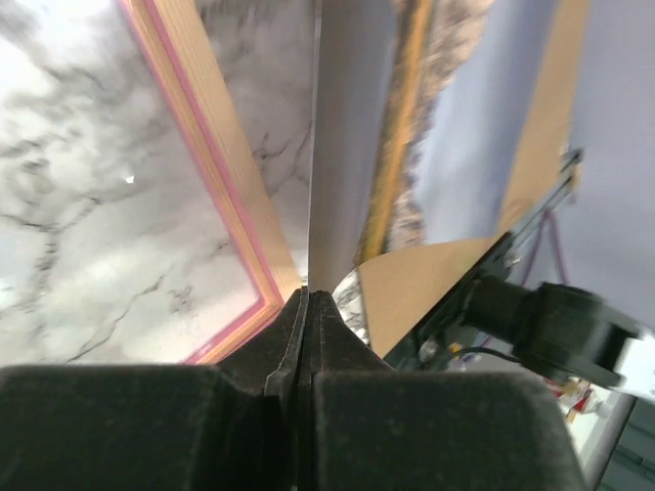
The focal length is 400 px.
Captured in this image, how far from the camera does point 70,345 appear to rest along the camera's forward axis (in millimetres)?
175

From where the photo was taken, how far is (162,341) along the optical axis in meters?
0.206

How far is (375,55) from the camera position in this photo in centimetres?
24.1

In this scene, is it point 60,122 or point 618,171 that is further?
point 618,171

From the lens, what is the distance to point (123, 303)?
0.186 m

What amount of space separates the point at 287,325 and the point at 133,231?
112mm

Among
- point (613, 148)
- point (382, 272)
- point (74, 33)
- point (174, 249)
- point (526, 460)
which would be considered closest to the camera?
point (526, 460)

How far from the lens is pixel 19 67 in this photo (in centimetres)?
13.6

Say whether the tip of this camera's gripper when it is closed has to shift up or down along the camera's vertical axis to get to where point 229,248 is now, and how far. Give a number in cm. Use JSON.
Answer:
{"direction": "up", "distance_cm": 2.0}

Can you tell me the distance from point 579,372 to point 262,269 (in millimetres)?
297

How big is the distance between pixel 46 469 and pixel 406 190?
295 mm

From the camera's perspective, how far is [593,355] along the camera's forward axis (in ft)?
1.126

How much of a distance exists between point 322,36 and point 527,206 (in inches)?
15.43

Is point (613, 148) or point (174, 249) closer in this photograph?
point (174, 249)

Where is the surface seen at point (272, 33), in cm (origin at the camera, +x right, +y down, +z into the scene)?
(-2.9, -10.8, 19.7)

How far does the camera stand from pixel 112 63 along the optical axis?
0.506 ft

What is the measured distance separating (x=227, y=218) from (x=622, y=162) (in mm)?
576

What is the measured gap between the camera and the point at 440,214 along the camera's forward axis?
1.153 ft

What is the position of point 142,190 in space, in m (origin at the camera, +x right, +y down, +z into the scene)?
(-0.083, -0.026, 0.177)

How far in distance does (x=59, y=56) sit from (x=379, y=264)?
9.11 inches

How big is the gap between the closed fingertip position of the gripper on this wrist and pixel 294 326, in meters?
0.046

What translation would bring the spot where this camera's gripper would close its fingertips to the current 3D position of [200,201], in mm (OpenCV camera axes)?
(-58, -43, 48)

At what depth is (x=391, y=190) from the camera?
0.962ft

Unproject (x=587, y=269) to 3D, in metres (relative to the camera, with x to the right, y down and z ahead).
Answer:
(0.430, 0.032, 0.663)

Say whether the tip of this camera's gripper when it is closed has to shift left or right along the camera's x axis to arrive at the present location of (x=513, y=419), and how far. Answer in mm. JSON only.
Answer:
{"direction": "right", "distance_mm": 21}

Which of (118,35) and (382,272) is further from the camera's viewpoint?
(382,272)

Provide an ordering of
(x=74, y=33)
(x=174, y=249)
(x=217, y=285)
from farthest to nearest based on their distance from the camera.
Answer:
(x=217, y=285) → (x=174, y=249) → (x=74, y=33)
